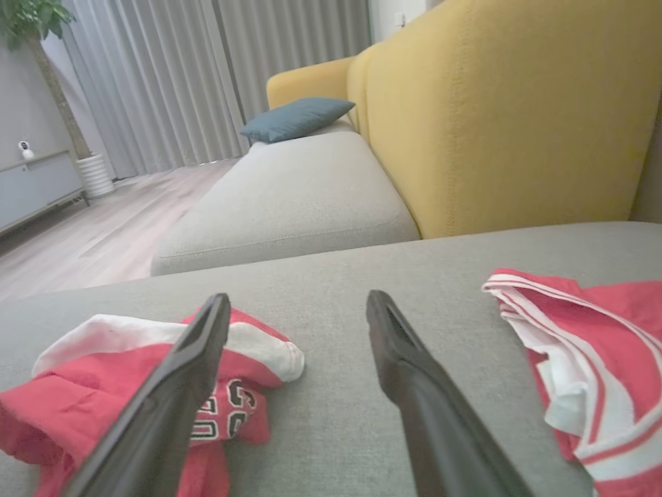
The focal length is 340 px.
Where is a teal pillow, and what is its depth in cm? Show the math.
Position in the image: (296, 118)
Opposite edges: (247, 138), (347, 100)
Size in the image = sqrt((347 - 247)^2 + (138 - 100)^2) = 107 px
Physical size: about 55.4 cm
Distance from the camera = focal length * physical size / size in the image = 340 * 55.4 / 107 = 176.0 cm
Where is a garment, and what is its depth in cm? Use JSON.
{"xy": [32, 413], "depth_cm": 18.4}
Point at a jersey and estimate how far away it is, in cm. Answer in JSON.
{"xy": [624, 352], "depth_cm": 19.5}
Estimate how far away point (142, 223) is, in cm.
217.1
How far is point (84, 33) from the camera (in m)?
3.260
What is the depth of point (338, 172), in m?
0.876
